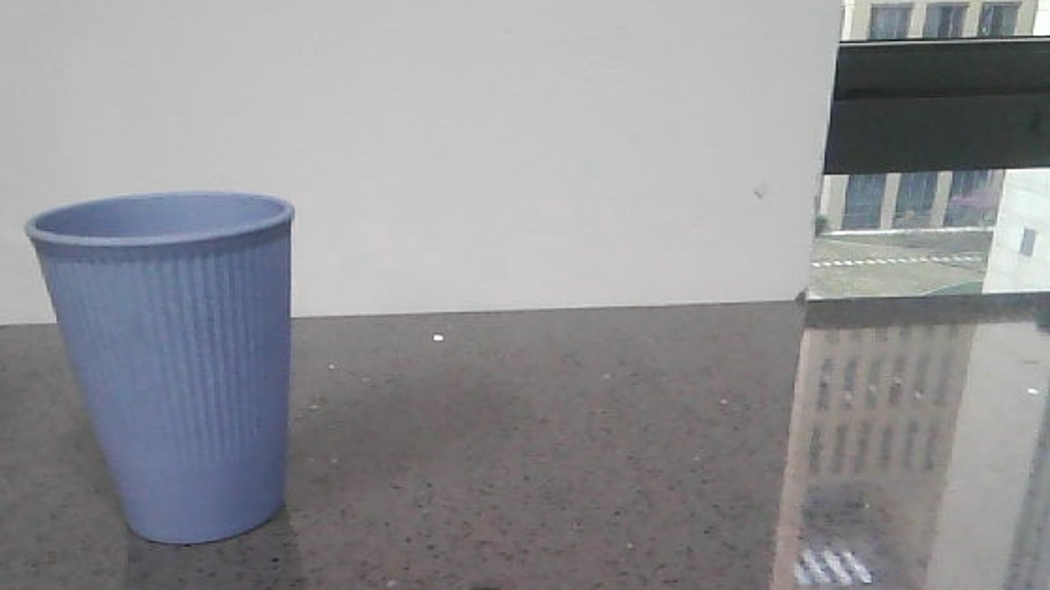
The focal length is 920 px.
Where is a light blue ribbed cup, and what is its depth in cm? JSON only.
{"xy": [171, 367], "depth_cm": 28.2}
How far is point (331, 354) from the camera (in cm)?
49.9
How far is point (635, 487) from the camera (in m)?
0.352
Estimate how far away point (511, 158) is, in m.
0.541
